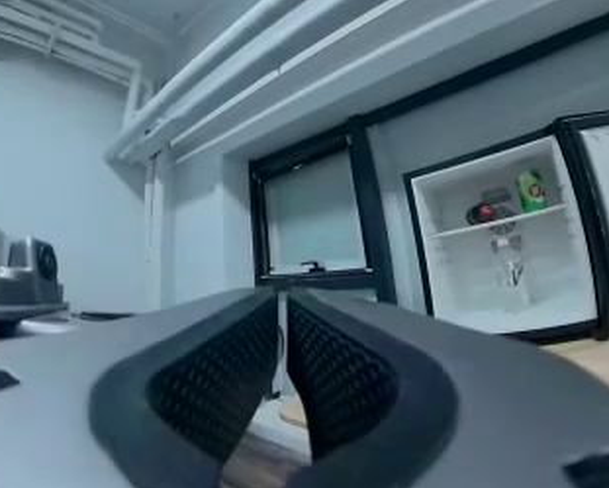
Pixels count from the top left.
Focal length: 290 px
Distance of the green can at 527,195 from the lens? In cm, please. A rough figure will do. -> Roughly 66 cm
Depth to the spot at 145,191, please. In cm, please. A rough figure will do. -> Roughly 227 cm
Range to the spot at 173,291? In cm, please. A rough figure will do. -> Roughly 221 cm
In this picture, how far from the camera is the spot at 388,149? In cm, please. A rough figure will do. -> Roughly 153 cm
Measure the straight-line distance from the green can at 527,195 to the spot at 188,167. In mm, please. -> Roughly 2212 mm
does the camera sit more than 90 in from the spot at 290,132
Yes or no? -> No
